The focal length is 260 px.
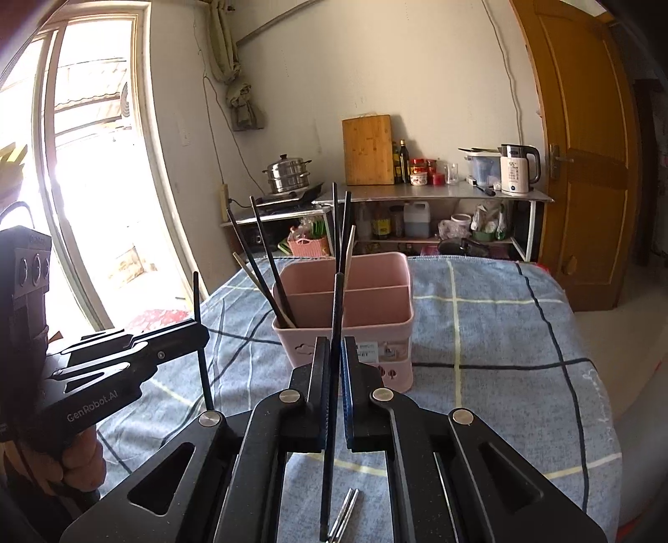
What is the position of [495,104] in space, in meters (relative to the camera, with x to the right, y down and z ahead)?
(0.939, -1.015, 0.994)

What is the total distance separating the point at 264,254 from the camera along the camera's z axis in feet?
5.015

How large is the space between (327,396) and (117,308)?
3.420 m

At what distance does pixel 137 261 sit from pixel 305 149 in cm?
326.7

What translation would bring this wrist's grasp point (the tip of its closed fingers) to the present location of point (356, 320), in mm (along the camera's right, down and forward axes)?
(26, 7, 154)

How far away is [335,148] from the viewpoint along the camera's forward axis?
1485mm

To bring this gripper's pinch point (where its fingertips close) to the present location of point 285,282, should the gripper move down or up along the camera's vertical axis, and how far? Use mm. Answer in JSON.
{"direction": "up", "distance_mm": 34}

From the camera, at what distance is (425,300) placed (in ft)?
1.383

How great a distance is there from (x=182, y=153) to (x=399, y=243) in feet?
4.610

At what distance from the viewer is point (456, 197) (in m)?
0.988

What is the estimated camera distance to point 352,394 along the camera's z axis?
0.260 feet

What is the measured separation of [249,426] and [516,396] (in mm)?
298

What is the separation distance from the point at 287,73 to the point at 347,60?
411 mm

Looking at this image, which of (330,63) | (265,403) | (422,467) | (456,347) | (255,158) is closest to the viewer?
(422,467)

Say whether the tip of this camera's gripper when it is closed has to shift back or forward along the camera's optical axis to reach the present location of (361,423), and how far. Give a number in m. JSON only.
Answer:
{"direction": "back", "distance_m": 0.059}

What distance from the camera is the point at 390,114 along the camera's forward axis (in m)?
1.265

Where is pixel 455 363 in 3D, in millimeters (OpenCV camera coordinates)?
(158, 107, 293)

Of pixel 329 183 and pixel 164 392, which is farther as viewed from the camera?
pixel 329 183

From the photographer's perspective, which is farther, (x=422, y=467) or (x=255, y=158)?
(x=255, y=158)

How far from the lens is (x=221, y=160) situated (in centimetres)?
137.4

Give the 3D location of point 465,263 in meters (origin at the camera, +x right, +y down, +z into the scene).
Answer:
(0.281, -0.035, 0.492)

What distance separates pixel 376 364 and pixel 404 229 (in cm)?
133.7

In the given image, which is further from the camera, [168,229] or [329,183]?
[329,183]

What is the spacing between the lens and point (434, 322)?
14.48 inches

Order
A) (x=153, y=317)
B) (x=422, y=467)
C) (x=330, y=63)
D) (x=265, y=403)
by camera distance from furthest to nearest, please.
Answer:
(x=153, y=317)
(x=330, y=63)
(x=265, y=403)
(x=422, y=467)

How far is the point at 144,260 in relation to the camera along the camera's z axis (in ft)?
10.135

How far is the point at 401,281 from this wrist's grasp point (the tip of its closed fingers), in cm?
18.6
